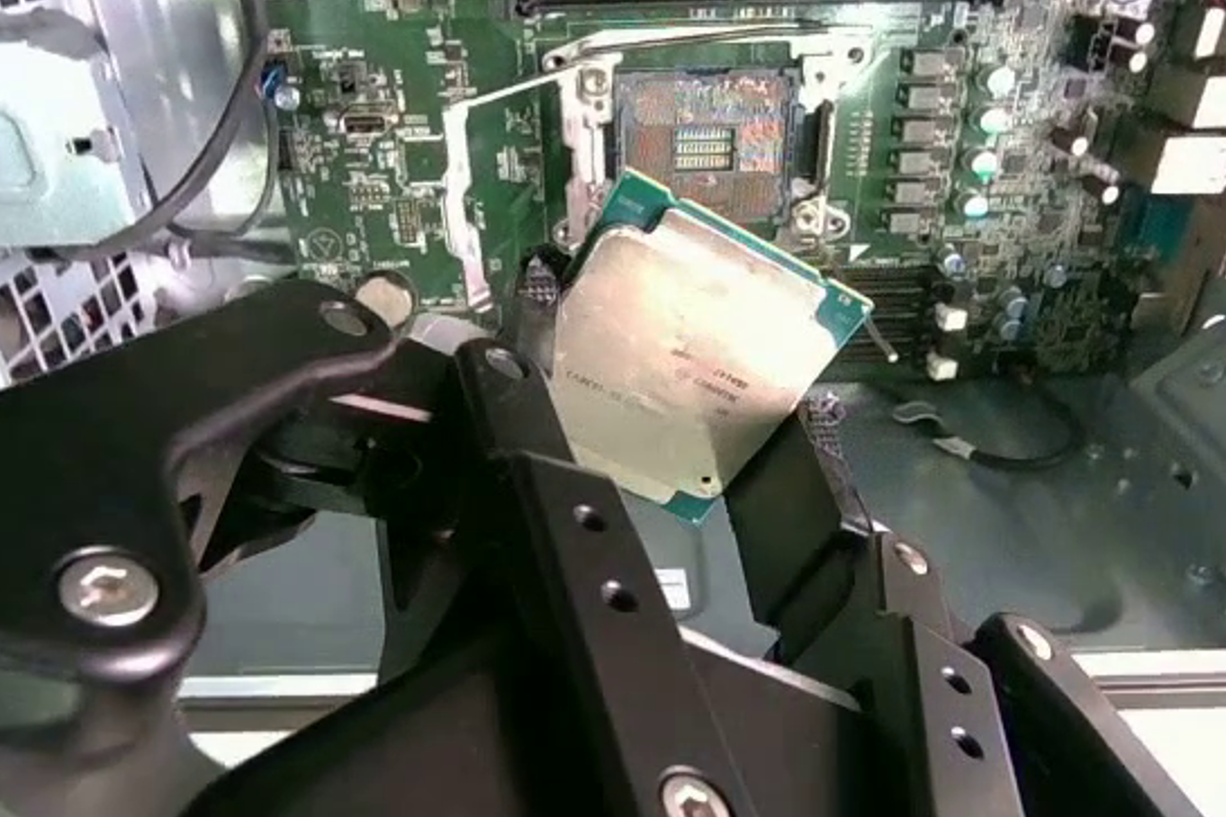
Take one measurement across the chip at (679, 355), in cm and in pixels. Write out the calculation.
Physical size: about 4.4 cm
Edges: (560, 288), (786, 416)
Apparent size = sqrt((786 - 560)^2 + (416 - 288)^2) = 260 px
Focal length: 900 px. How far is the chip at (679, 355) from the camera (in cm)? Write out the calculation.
Depth = focal length * physical size / apparent size = 900 * 4.4 / 260 = 15.2 cm
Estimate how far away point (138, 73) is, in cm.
29.4
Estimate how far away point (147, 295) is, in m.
0.332
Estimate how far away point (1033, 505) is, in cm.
28.2
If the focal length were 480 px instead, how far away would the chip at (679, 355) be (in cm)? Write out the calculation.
Depth = focal length * physical size / apparent size = 480 * 4.4 / 260 = 8.1 cm
